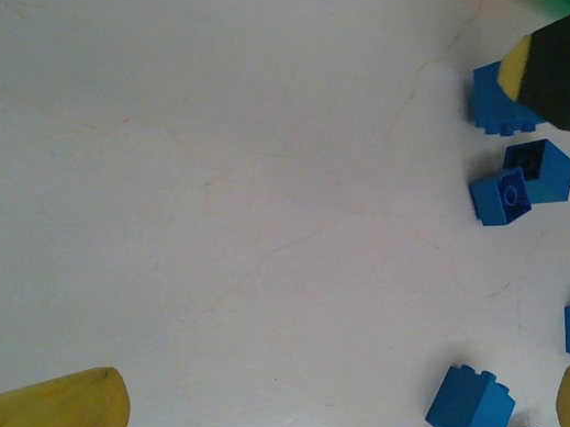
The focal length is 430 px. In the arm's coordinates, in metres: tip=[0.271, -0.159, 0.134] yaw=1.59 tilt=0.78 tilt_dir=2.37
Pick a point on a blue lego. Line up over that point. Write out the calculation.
Blue lego: at (471, 407)
Going straight down, the gripper lands at: (188, 325)
Error right in the image ≈ 0.156 m
Error up in the image ≈ -0.060 m
Image right, in the arm's axes = (cos(yaw), sin(yaw)) = (cos(1.59), sin(1.59)) = (-0.019, 1.000)
Image up, in the arm's axes = (-sin(yaw), cos(yaw)) = (-1.000, -0.019)
Move = error right × image right + error up × image up = 0.156 × (-0.019, 1.000) + (-0.060) × (-1.000, -0.019) = (0.057, 0.157) m
Target = tip + move = (0.271, -0.159) + (0.057, 0.157) = (0.328, -0.002) m
Length of the move = √(0.057² + 0.157²) = 0.167 m
Lined up before the move (within 0.02 m)? 0.167 ≥ 0.02, so no
